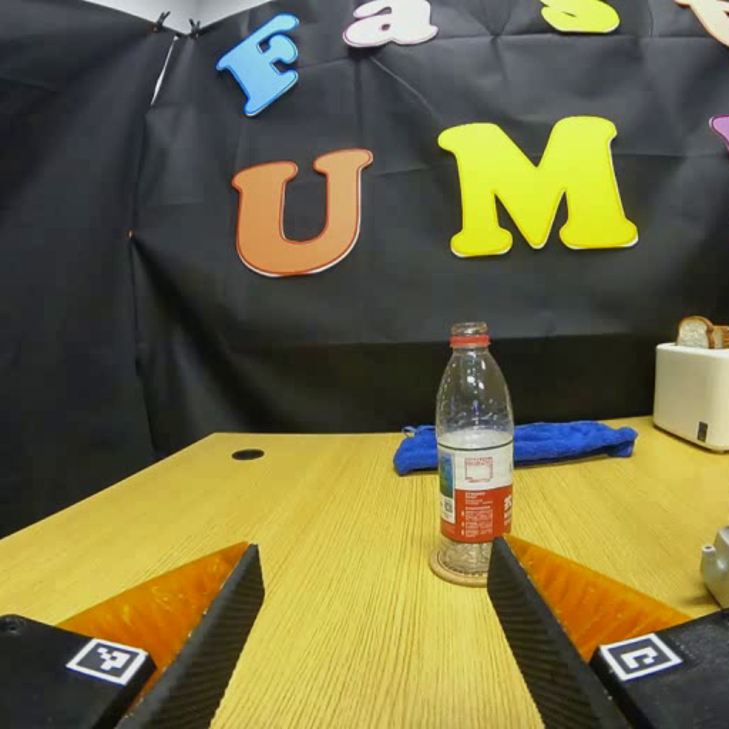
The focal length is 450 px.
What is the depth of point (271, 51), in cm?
85.7
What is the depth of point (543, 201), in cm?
70.1
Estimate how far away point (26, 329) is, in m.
0.66
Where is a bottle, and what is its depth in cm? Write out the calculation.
Pixel: (471, 393)
Edge pixels: (438, 453), (512, 454)
Apparent size = √((512 - 438)² + (454 - 453)²) = 74 px
Physical size ≈ 5.2 cm
Distance = focal length · physical size / apparent size = 450 · 5.2 / 74 = 31.6 cm
